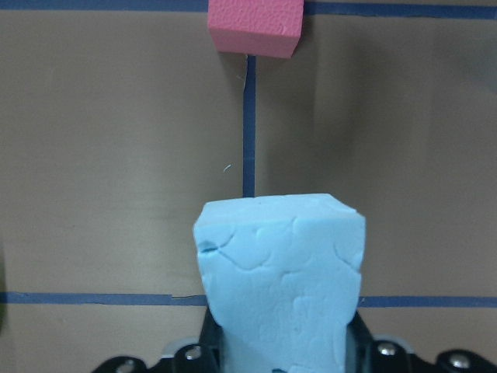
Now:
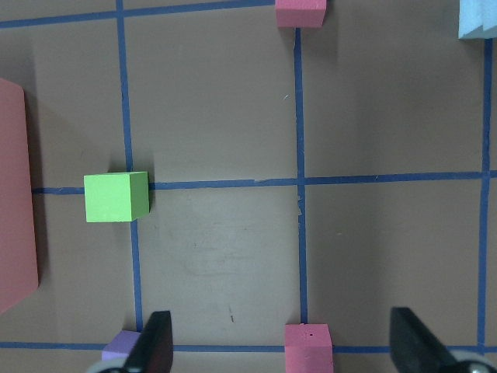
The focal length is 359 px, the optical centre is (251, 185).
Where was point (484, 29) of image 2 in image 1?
out of view
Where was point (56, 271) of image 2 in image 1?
out of view
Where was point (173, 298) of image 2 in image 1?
out of view
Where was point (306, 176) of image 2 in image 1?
hidden
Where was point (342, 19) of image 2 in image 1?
[325, 47]
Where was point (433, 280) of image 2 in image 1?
out of view
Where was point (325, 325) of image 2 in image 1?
out of view
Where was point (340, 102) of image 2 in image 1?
[314, 181]
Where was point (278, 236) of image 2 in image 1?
out of view
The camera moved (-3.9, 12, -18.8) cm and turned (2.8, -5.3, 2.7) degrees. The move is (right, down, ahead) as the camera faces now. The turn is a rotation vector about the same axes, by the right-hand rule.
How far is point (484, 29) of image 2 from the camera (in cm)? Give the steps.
Same point in image 1: out of view, so can't triangulate
Estimated depth ~ 41.9 cm
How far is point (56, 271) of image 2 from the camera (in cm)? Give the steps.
Same point in image 1: out of view, so can't triangulate
Estimated depth ~ 52.9 cm
